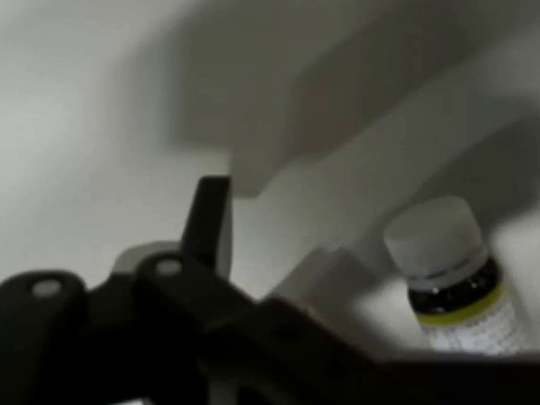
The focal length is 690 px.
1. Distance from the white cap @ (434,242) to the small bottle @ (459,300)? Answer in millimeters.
Around 14 millimeters, point to point.
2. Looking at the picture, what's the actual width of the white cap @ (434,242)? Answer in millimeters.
Approximately 21 millimeters.
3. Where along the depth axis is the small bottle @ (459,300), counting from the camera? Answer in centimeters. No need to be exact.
Roughly 16 centimeters from the viewpoint.
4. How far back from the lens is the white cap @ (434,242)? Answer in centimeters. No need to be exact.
Roughly 16 centimeters.
